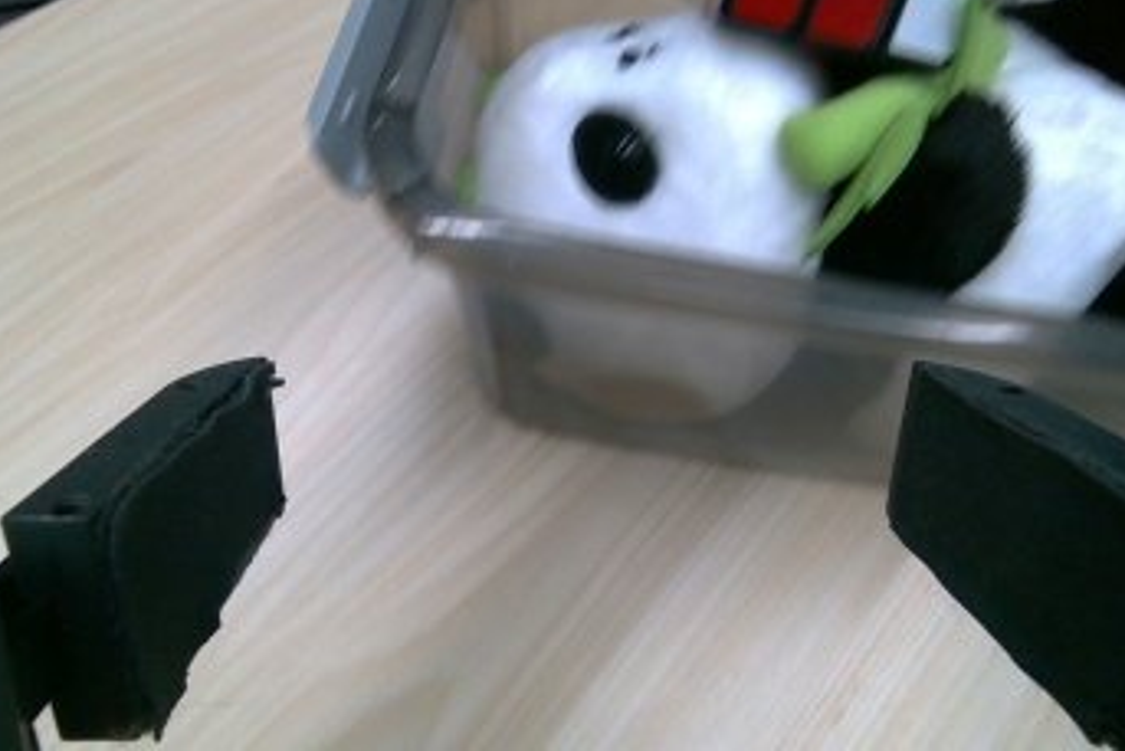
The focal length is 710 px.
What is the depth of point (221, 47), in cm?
34.0
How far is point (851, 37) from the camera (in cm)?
16.9
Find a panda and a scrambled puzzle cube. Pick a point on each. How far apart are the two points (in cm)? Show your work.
Panda: at (1044, 218), depth ≈ 16.6 cm
Scrambled puzzle cube: at (857, 8), depth ≈ 16.8 cm
Offset in the image plane ≈ 6.6 cm
Depth offset = 16.8 - 16.6 = 0.2 cm
Total distance = √(offset in the image plane² + depth offset²) = √(6.6² + 0.2²) = 6.6 cm
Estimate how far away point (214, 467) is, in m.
0.077
